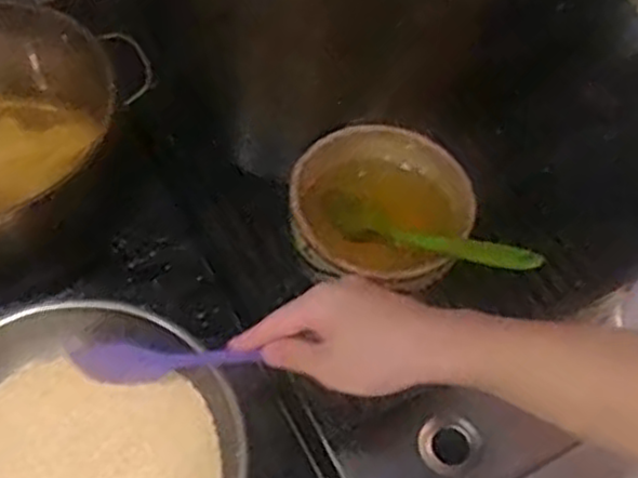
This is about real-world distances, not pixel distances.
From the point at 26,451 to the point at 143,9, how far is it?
18.57 inches

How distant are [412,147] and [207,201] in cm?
19.9

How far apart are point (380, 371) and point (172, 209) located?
314 mm

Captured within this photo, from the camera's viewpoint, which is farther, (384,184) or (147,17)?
(147,17)

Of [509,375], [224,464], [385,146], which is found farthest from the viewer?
[385,146]

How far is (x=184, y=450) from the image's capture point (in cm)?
62.4

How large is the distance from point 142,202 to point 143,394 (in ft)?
0.649

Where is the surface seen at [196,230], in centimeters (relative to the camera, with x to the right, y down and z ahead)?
(-11.6, -0.8, 75.7)

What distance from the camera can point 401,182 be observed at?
2.336 ft

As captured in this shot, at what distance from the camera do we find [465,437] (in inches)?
28.66

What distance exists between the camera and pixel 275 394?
2.234ft

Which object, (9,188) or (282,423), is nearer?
(282,423)

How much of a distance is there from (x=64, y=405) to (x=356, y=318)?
0.267m

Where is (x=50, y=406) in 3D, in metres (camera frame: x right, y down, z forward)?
(-0.217, 0.135, 0.645)

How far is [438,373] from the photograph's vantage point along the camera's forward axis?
51.3 centimetres

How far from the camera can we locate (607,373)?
0.474 metres

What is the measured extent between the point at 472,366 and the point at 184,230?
34.8 centimetres

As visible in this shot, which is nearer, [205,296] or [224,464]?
[224,464]

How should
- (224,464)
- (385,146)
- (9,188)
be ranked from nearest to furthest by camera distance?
(224,464)
(385,146)
(9,188)

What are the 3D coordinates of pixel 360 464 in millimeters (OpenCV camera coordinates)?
(42, 226, 803)

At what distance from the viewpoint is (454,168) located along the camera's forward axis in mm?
698

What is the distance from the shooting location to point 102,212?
76.1cm

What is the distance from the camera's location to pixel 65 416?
640mm
